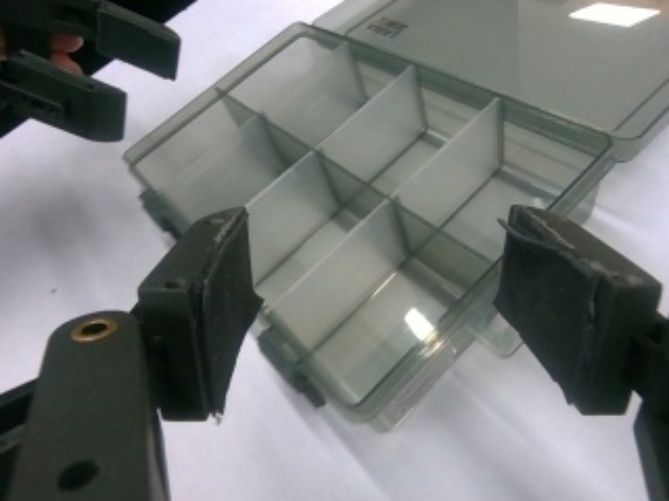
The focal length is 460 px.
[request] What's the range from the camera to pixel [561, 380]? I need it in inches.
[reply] In camera coordinates, pixel [561, 380] has a depth of 3.2 inches.
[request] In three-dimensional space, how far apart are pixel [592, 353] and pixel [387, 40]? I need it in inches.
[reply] From pixel [592, 353] to pixel [387, 40] it is 10.8 inches.
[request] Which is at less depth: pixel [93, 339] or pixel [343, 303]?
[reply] Between pixel [93, 339] and pixel [343, 303], the one that comes first in depth is pixel [93, 339].
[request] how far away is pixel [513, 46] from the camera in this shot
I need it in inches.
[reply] From where the picture was taken, pixel [513, 46] is about 10.2 inches away.
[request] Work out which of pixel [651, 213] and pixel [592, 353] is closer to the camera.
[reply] Pixel [651, 213] and pixel [592, 353] differ in depth, and the closer of them is pixel [592, 353].
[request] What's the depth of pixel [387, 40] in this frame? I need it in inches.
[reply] From the viewpoint of this photo, pixel [387, 40] is 11.8 inches away.
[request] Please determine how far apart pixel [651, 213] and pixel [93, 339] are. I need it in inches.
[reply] The 3D distance between pixel [651, 213] and pixel [93, 339] comes to 7.9 inches.
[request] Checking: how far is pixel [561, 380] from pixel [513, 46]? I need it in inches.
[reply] The distance of pixel [561, 380] from pixel [513, 46] is about 9.4 inches.
